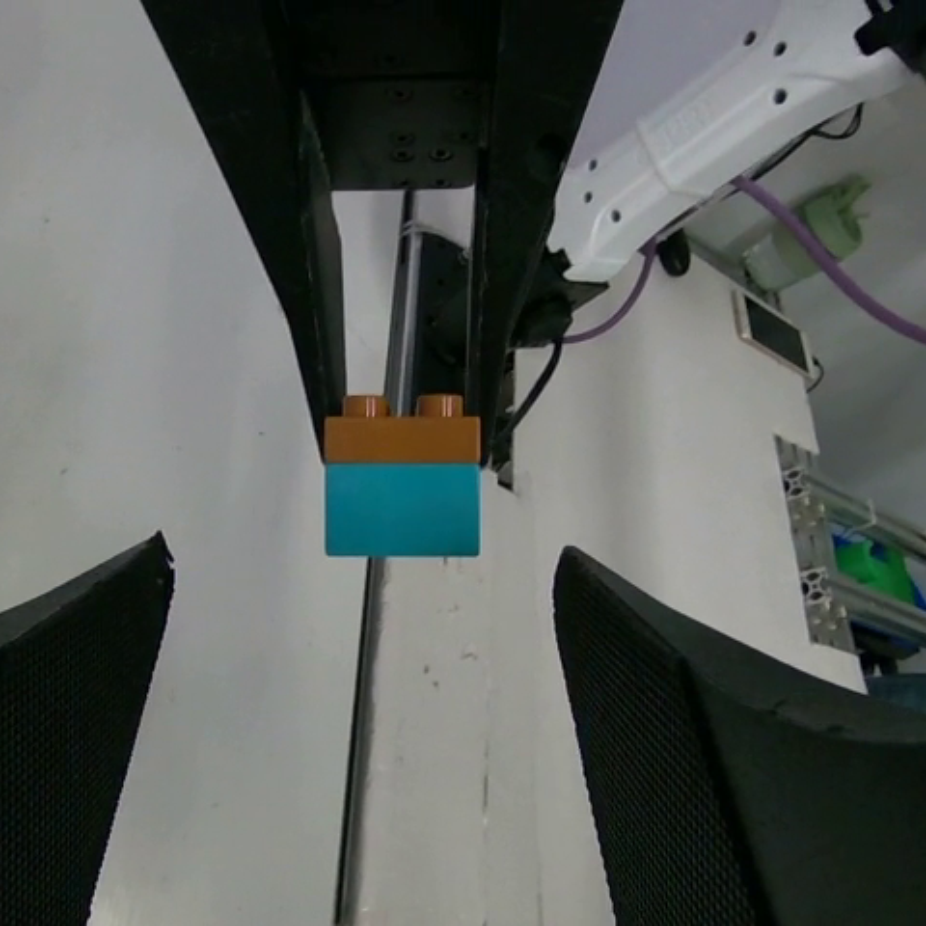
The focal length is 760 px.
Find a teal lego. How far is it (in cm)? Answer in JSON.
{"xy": [386, 510], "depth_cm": 15.3}
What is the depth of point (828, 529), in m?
0.839
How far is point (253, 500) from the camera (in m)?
0.470
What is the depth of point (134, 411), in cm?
44.7
